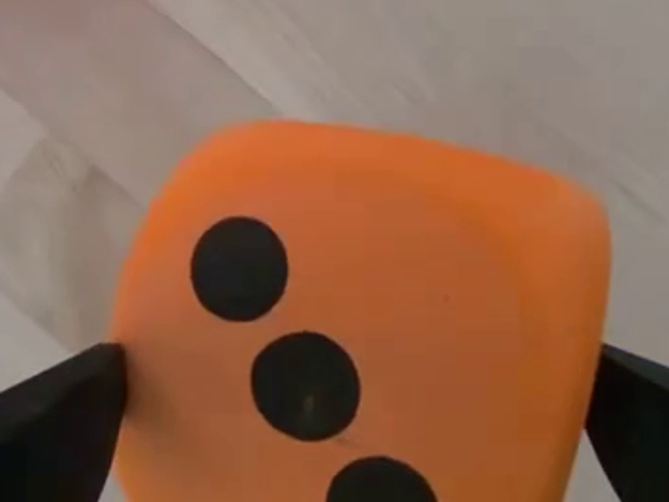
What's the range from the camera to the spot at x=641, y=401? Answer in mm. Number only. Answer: 92
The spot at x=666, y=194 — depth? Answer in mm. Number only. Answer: 175
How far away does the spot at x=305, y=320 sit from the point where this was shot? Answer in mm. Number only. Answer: 97
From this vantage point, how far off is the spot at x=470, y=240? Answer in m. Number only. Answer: 0.092
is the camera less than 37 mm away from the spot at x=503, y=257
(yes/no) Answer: No.
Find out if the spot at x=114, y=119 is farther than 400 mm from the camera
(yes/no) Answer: No.
